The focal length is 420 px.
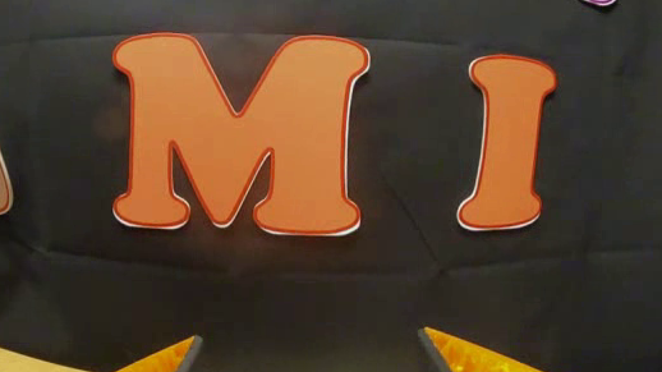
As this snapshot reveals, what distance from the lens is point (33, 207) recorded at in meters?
0.522

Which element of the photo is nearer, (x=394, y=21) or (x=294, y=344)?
(x=394, y=21)

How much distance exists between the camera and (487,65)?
537 millimetres

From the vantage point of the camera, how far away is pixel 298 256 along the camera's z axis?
0.579m

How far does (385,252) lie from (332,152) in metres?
0.182

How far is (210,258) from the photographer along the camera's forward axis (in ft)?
1.871

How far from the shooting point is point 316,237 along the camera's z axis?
0.571m

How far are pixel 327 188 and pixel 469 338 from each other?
39.6cm

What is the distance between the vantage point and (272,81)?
51.0cm

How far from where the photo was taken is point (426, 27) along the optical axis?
52.7cm

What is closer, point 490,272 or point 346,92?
point 346,92

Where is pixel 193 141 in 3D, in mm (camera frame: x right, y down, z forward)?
(-179, -65, 519)

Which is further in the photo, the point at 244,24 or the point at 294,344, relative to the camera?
the point at 294,344

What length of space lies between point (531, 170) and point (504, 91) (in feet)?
0.459

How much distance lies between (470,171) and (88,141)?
0.545 m

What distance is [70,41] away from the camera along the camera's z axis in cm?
48.1

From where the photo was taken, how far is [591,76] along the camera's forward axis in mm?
568

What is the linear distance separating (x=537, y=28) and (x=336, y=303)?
1.878 ft

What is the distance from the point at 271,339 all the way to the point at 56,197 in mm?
418

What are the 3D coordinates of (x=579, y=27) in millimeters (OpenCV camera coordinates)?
(425, -288, 557)

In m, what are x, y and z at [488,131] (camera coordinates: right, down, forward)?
(0.225, -0.085, 0.553)
